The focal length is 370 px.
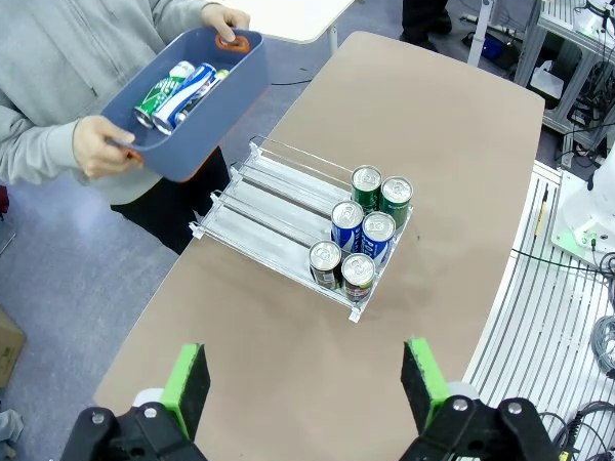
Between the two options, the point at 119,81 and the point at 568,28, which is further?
the point at 568,28

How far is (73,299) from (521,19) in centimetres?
369.6

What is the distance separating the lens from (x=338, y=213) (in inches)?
22.87

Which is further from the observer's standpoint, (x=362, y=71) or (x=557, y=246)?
(x=362, y=71)

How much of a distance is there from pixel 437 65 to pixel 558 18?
929 mm

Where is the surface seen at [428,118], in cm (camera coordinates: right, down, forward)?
(29.0, -26.9, 82.4)

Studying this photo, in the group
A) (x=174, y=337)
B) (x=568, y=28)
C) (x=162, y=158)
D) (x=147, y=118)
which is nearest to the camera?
(x=162, y=158)

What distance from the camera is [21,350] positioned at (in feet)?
5.112

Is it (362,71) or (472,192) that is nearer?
(472,192)

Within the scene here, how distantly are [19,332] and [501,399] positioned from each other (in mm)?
2201

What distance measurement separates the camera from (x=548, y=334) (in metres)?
0.703

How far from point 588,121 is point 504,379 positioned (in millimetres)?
1773

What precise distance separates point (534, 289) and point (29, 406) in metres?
2.284

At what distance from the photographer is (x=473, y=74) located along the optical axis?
881 millimetres

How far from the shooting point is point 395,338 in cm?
62.3

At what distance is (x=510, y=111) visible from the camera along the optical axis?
0.817m

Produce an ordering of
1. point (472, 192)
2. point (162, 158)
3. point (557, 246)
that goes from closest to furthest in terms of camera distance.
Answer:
point (162, 158)
point (472, 192)
point (557, 246)

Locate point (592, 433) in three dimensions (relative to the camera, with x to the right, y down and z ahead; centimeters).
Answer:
(66.9, 47.4, 57.5)

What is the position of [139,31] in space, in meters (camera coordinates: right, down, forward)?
(-0.320, -0.383, 0.585)

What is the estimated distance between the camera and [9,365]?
1476 mm

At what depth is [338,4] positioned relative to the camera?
42.82 inches

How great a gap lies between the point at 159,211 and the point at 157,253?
94.0 cm

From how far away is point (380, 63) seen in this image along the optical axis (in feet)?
3.031
